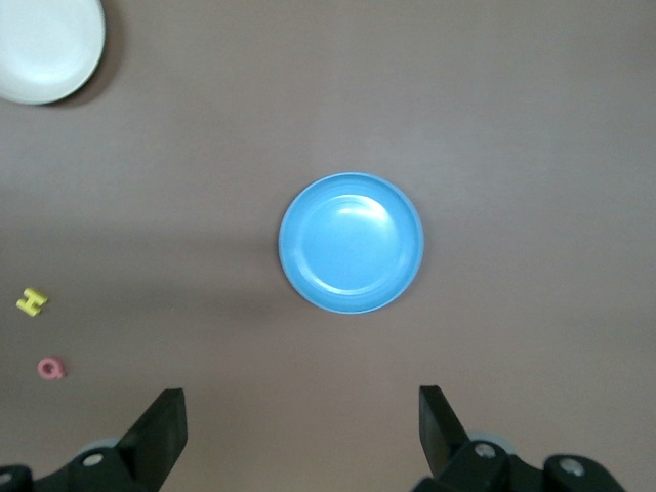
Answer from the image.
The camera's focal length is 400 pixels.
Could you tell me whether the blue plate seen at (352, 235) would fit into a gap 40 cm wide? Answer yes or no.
yes
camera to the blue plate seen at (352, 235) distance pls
approx. 56.6 cm
